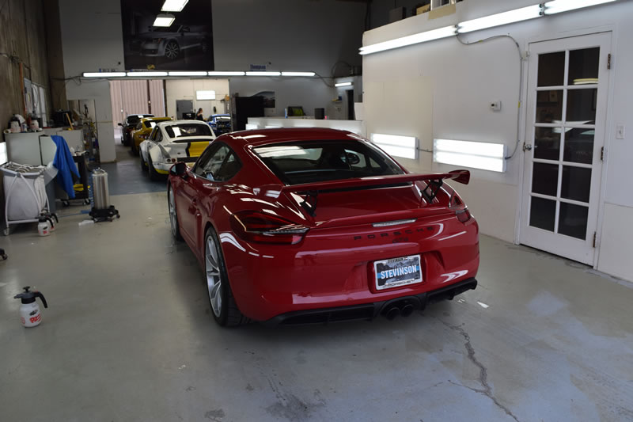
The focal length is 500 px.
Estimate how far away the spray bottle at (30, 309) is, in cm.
349.4
